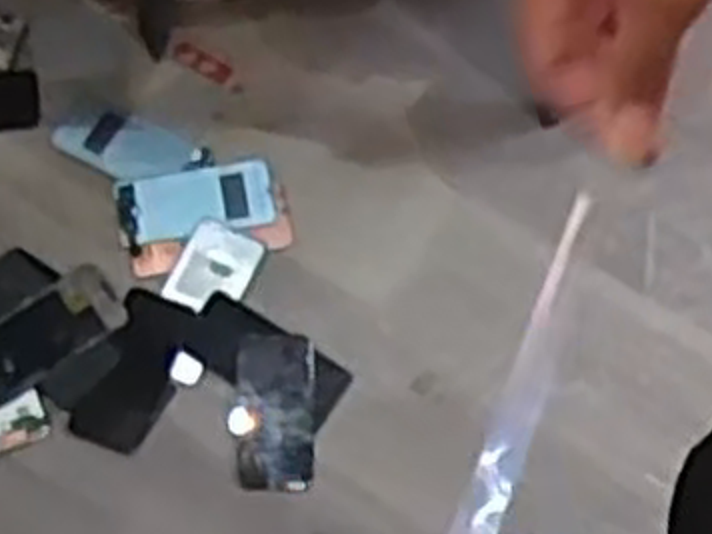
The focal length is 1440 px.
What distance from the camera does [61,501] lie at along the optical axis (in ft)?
4.197

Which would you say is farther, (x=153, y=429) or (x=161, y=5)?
(x=161, y=5)

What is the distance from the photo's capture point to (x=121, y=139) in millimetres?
1434

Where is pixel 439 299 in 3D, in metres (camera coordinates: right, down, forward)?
(0.078, 0.031, 1.364)

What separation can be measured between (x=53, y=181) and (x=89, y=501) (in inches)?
13.06

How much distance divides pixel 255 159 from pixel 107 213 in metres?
0.154

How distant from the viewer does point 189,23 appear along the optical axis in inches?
58.30

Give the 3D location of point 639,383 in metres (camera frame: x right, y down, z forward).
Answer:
(0.256, 0.106, 1.317)

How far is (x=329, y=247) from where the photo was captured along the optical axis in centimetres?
137.3

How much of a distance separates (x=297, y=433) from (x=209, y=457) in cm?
8.4

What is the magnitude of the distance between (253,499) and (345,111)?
40.5cm

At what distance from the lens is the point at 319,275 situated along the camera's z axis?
1361mm

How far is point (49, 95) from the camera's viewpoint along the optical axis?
4.831 feet

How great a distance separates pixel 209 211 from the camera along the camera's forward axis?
1.396 m

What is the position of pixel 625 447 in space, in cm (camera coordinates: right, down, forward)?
(23.9, 16.1, 128.9)

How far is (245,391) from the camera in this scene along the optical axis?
132.4 centimetres

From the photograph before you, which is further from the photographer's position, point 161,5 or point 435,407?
point 161,5

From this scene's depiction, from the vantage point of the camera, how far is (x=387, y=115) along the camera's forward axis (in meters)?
1.444

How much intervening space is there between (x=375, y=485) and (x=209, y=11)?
1.717 ft

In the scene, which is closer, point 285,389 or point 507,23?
point 285,389

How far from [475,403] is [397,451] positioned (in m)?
0.088
